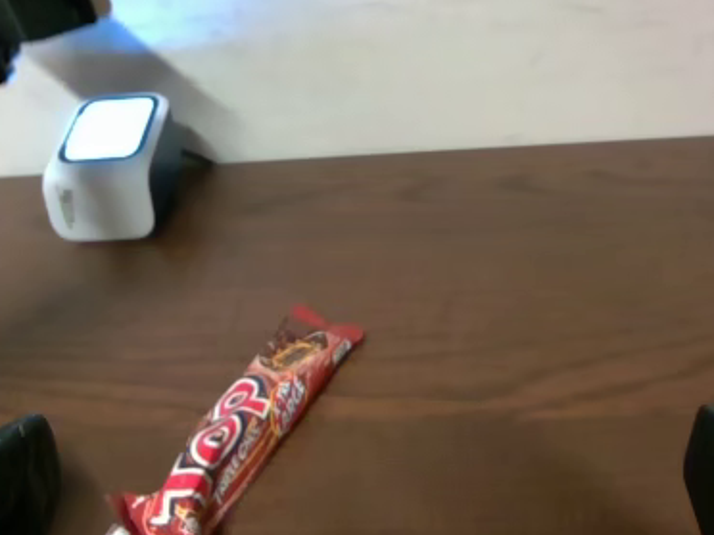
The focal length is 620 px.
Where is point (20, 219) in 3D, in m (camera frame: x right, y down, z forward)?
(-0.303, -0.043, 0.560)

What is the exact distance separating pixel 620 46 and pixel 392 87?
0.206m

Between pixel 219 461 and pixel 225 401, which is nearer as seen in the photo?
pixel 219 461

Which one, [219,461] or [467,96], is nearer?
[219,461]

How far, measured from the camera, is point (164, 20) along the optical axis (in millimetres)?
553

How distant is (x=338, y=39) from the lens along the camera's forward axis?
1.812ft

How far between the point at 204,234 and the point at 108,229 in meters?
0.076

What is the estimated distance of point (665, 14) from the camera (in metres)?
0.525

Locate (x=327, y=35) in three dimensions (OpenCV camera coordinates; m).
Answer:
(-0.027, -0.208, 0.551)

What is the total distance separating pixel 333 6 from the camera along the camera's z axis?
0.537 m

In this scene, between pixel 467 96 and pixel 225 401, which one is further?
pixel 467 96

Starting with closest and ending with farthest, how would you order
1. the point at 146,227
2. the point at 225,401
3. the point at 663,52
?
the point at 225,401, the point at 146,227, the point at 663,52

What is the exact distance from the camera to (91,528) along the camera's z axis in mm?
284

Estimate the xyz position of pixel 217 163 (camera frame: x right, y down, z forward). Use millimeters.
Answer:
(-139, -104, 622)

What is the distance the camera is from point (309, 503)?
0.283 metres

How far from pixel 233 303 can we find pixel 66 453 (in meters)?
0.136

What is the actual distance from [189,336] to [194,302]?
0.038 metres

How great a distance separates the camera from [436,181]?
0.541 meters

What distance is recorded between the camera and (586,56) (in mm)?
547

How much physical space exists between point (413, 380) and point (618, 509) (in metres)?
0.118

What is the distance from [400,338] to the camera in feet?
1.221

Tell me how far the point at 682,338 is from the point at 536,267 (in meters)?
0.102

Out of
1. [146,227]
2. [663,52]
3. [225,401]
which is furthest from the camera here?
[663,52]
